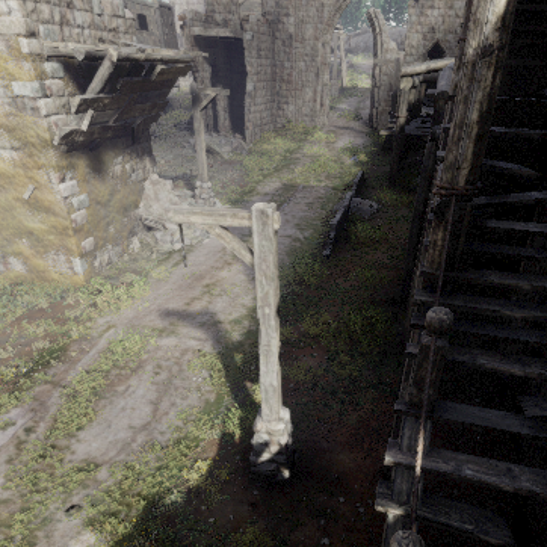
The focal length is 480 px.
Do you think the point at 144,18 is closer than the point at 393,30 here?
Yes

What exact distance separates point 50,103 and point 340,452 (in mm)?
11802

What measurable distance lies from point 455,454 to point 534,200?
3.51 m

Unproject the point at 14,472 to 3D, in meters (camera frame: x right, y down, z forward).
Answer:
(-4.60, 3.59, 8.76)

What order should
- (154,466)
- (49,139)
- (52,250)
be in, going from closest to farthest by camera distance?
(154,466) < (49,139) < (52,250)

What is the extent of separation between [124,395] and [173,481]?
113 inches

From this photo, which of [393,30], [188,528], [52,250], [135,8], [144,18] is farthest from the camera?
[393,30]

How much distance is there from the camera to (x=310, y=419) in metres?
9.73

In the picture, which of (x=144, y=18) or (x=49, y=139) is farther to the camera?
(x=144, y=18)

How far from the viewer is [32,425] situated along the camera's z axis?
9873 mm

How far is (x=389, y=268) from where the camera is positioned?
651 inches

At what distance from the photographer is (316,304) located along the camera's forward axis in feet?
47.1

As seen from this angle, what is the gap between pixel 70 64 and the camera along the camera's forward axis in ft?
50.1

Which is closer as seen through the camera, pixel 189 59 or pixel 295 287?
pixel 295 287

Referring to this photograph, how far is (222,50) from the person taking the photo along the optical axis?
35085 mm

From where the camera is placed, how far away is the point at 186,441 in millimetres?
9241

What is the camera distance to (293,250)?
1782cm

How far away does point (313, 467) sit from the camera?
8542 mm

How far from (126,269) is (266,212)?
11302mm

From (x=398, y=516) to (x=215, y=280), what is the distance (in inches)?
469

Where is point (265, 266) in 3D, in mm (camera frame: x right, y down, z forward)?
(-89, -51, 6994)

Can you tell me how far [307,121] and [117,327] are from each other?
2679 centimetres

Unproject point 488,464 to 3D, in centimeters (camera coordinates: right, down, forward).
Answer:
(229, 203, 467)
